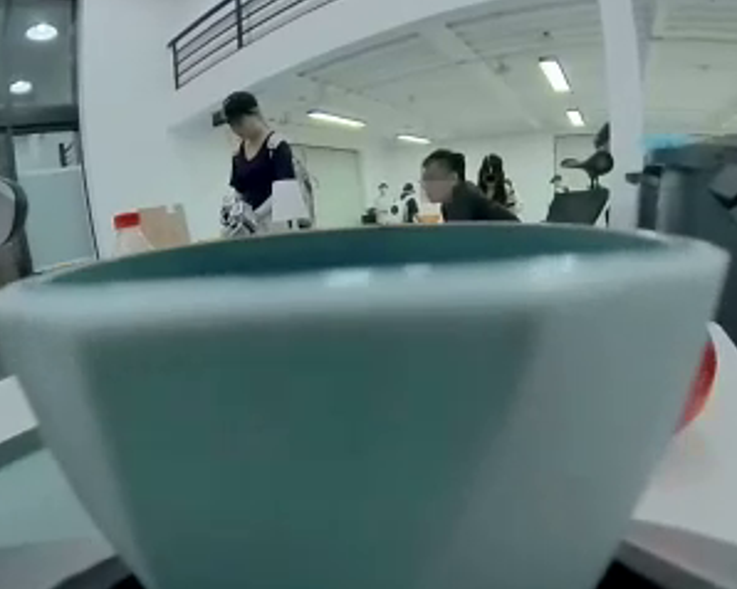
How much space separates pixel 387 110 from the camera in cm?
537.1

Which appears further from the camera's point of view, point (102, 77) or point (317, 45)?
point (102, 77)

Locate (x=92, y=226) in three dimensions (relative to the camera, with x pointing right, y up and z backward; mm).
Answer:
(-3674, 979, -4395)

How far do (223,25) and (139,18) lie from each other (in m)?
1.52

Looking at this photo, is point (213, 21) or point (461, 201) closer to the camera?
point (461, 201)

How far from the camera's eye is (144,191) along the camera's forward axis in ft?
15.79

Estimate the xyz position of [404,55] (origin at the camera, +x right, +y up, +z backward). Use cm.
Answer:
(34.8, 242.2, -350.2)

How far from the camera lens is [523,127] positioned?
5.28m

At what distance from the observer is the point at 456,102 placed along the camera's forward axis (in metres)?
4.96

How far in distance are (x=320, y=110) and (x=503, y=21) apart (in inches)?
113.06

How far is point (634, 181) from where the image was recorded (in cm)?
156.0

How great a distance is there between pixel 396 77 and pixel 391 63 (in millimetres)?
482

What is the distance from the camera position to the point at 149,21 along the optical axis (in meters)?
4.36

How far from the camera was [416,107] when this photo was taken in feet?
17.32

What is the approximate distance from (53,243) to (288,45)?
3.87m

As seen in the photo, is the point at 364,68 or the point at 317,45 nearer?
the point at 317,45

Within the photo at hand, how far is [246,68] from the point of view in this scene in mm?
3850

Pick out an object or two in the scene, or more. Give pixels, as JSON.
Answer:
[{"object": "cup", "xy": [354, 449]}]
